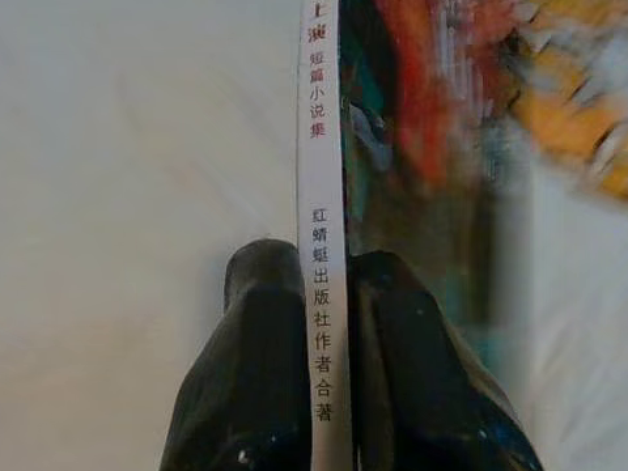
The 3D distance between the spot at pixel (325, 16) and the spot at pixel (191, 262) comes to 10 inches.
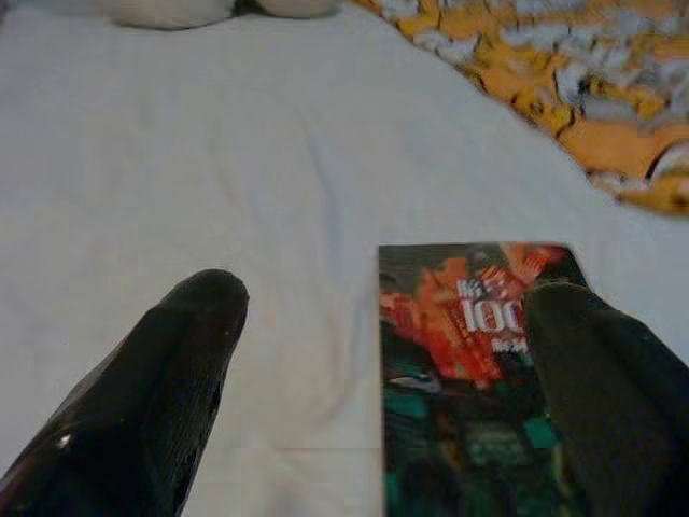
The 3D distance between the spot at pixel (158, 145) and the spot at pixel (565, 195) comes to 16 inches.
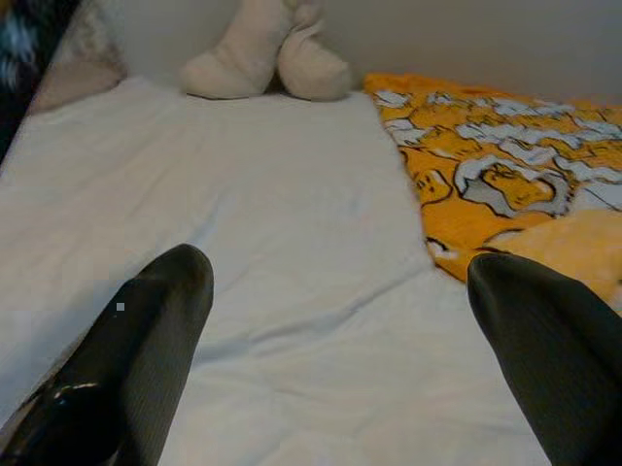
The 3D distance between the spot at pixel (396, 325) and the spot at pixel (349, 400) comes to 3 inches.
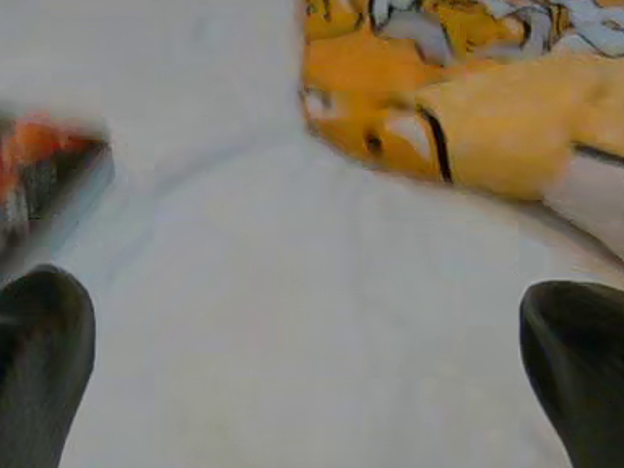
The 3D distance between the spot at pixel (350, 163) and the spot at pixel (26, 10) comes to 11 inches.
